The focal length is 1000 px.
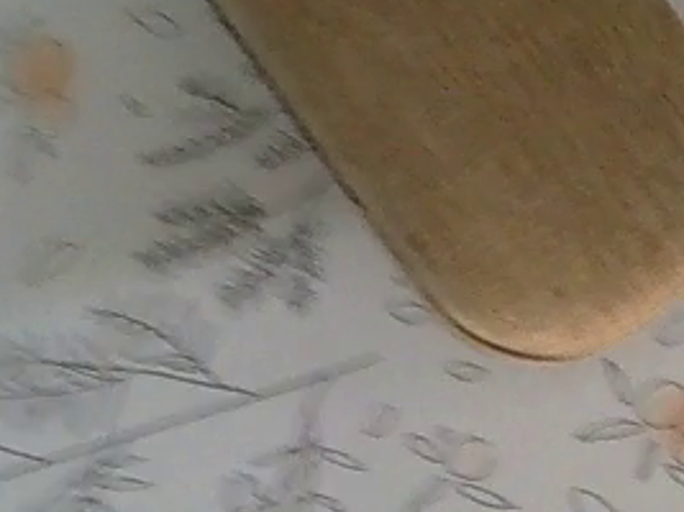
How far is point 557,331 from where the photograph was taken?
0.155 meters

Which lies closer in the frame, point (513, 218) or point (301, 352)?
point (513, 218)

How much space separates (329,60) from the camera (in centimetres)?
16.5

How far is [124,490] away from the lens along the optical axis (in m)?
0.184

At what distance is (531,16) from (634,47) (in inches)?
0.67

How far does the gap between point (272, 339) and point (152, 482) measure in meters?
0.034

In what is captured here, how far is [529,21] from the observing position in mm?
162

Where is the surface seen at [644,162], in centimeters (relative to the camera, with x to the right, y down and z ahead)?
(4.8, -1.5, 15.7)

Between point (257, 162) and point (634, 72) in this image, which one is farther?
point (257, 162)

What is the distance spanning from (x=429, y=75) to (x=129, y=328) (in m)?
0.074

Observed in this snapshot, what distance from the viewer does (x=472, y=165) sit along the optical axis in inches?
6.24

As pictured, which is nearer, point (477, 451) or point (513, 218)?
point (513, 218)

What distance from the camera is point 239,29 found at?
0.559 ft

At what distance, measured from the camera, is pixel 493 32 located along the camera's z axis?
162 millimetres

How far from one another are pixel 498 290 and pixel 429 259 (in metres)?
0.012

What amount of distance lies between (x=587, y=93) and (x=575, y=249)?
0.082 feet

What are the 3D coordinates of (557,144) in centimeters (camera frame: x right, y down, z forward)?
(3.4, -1.7, 15.7)

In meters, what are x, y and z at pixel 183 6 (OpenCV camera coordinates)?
(-0.031, -0.049, 0.204)

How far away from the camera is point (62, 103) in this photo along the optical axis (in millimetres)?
202

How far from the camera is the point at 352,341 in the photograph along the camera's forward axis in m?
0.186

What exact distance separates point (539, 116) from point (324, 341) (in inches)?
2.30
